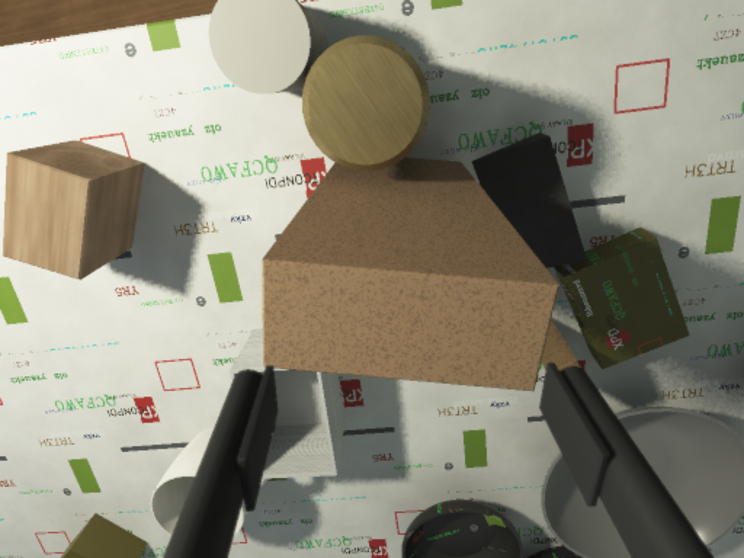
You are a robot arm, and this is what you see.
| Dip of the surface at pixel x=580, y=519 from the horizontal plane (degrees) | 39 |
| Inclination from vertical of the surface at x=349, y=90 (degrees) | 90 |
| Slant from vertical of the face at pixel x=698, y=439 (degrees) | 57 |
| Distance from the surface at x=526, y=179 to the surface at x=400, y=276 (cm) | 24.9 |
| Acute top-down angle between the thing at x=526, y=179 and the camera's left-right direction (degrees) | 66 |
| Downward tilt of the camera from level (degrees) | 68 |
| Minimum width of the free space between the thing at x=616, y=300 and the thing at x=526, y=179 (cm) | 0.4 |
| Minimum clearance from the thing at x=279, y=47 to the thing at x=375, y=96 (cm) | 0.9 |
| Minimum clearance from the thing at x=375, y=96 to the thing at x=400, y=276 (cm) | 0.7 |
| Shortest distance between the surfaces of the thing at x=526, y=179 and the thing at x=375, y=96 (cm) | 5.4 |
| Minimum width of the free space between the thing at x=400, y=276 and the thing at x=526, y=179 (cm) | 0.8 |
